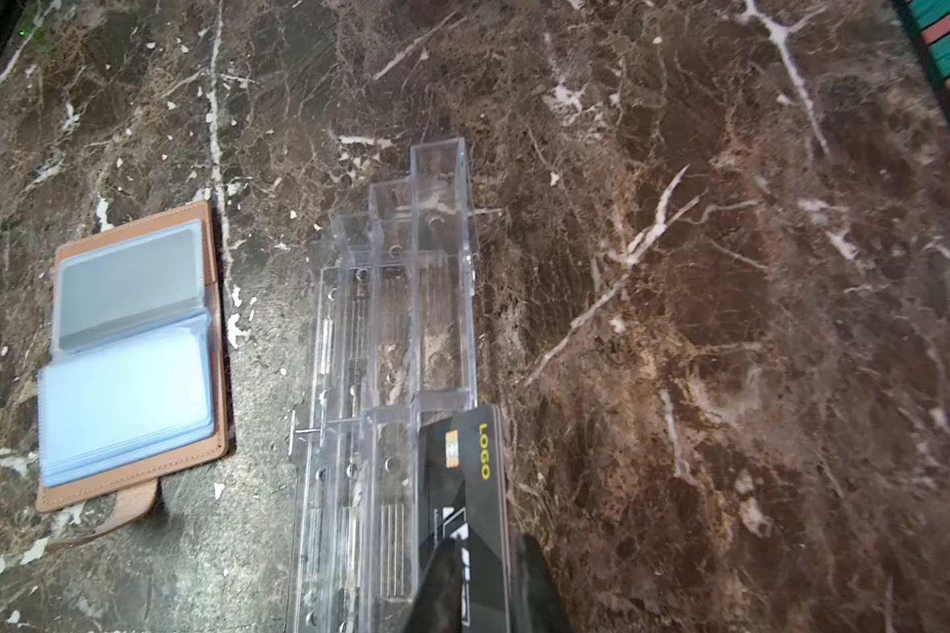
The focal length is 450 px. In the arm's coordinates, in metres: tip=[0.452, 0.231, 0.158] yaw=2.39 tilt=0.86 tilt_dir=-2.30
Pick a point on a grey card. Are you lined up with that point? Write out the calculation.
Grey card: at (130, 284)
Spot straight below the gripper: (486, 544)
Gap right in the picture: about -0.225 m
Gap up in the picture: about 0.125 m
Picture right, in the arm's axes = (cos(yaw), sin(yaw)) = (cos(2.39), sin(2.39)) = (-0.731, 0.683)
Picture up, in the arm's axes = (-sin(yaw), cos(yaw)) = (-0.683, -0.731)
Move = gap right * picture right + gap up * picture up = -0.225 * (-0.731, 0.683) + 0.125 * (-0.683, -0.731) = (0.079, -0.245) m
New position = tip + move = (0.452, 0.231) + (0.079, -0.245) = (0.531, -0.014) m
Distance to move = sqrt(0.079^2 + (-0.245)^2) = 0.257 m
Lined up (within 0.02 m)? 0.257 >= 0.02, so no
